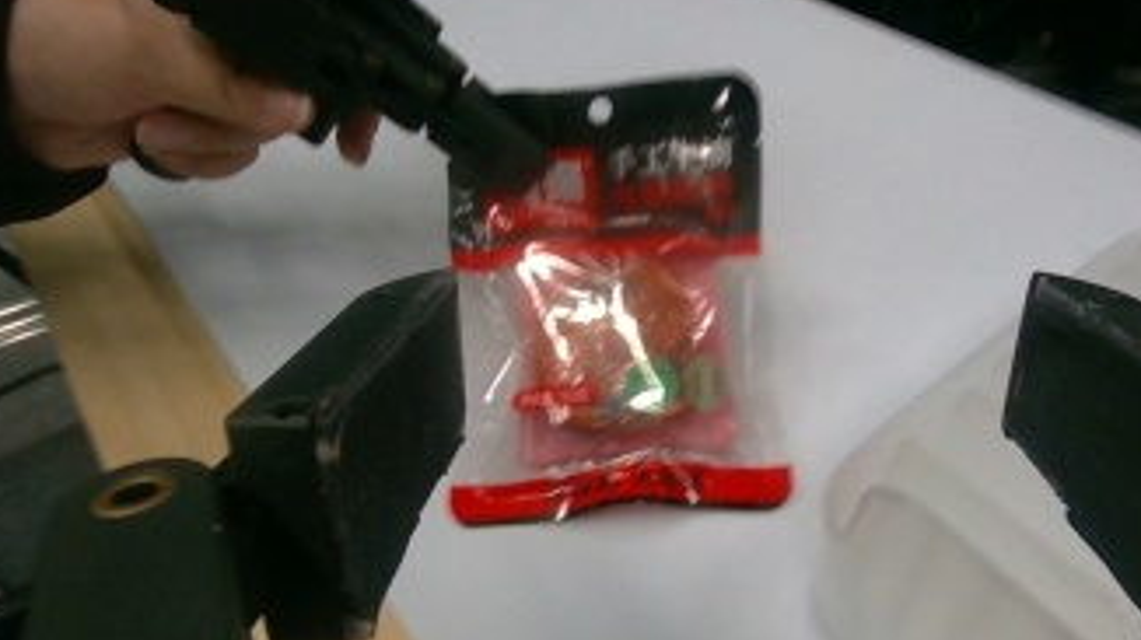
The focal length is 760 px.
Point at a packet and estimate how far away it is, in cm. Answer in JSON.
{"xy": [603, 260], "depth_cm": 27.7}
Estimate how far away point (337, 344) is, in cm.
7.6
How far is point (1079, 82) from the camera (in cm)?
191.0
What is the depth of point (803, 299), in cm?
34.5
